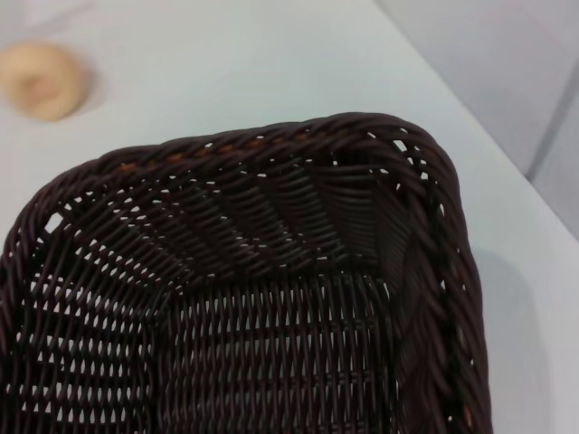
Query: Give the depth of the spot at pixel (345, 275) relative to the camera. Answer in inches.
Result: 13.2
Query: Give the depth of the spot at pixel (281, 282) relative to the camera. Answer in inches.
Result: 13.3
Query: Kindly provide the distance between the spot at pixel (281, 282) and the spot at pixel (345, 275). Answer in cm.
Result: 3.9
